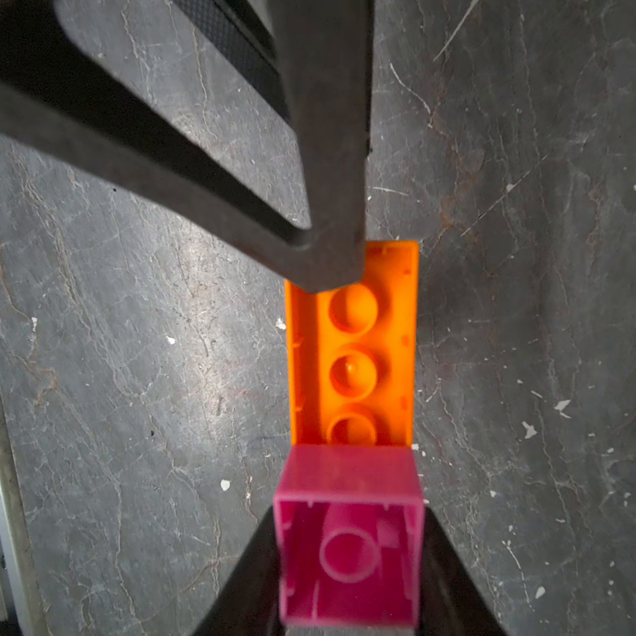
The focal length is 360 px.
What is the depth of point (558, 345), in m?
0.215
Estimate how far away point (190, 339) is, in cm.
22.6
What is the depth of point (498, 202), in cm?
20.3
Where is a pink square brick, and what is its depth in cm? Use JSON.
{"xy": [347, 495], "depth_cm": 7.6}
